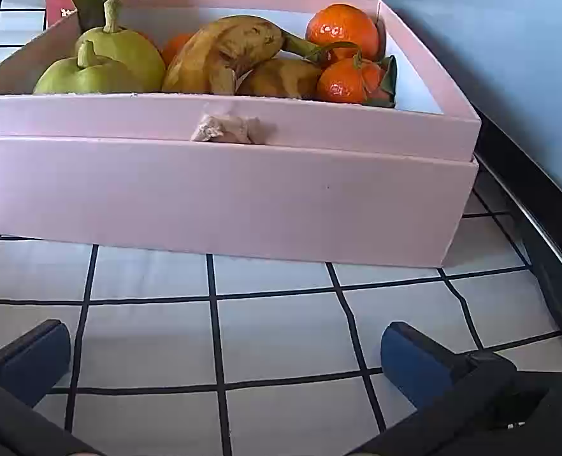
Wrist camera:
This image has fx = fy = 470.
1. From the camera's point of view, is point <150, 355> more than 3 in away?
Yes
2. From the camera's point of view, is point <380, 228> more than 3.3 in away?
Yes
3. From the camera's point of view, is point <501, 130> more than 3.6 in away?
Yes
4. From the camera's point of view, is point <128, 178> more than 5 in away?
Yes
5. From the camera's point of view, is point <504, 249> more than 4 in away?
Yes
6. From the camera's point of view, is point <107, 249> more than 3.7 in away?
Yes
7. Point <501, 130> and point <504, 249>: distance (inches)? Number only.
2.2
